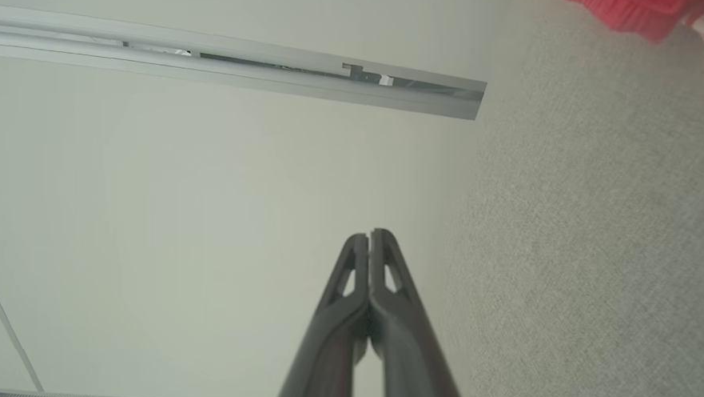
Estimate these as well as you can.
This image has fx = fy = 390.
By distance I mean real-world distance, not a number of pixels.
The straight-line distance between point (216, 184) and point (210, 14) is 31 centimeters.
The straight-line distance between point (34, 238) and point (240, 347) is 50 centimeters.
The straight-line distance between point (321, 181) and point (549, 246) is 53 centimeters.
